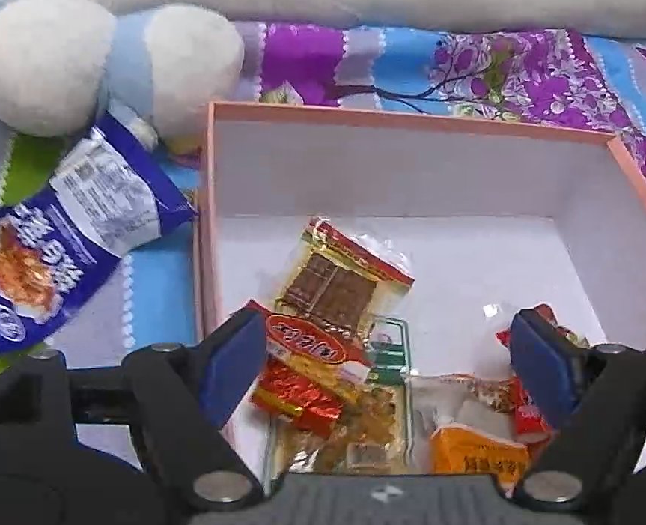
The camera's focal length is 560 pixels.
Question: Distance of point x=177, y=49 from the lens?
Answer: about 38.3 cm

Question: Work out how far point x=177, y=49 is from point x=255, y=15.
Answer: about 15.9 cm

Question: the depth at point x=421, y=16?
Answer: about 57.2 cm

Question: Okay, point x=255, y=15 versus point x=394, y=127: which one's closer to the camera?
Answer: point x=394, y=127

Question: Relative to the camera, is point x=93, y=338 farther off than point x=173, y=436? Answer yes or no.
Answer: yes

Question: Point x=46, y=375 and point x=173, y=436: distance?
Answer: about 3.0 cm

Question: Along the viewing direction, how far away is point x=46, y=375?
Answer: about 8.9 cm

